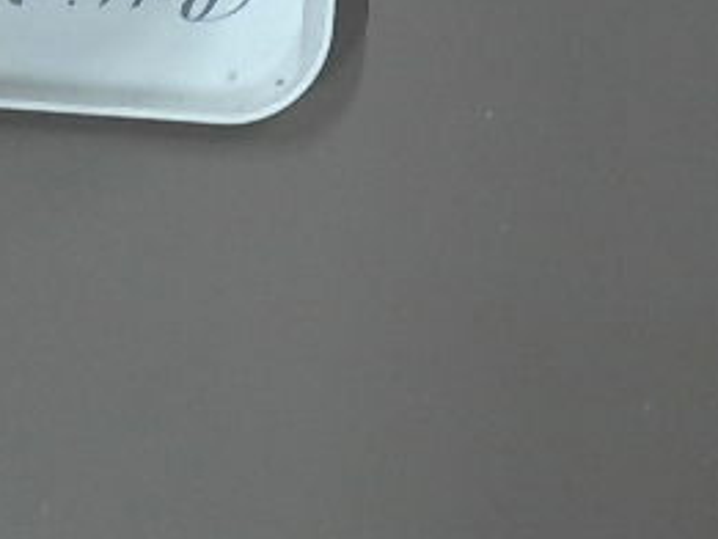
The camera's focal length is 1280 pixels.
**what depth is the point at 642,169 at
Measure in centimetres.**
43.0cm

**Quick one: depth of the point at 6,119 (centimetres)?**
45.8cm

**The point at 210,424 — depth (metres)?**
0.453m

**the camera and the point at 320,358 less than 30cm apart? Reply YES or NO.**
NO

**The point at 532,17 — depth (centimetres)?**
43.3cm

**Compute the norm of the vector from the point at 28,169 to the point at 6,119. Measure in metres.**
0.019m

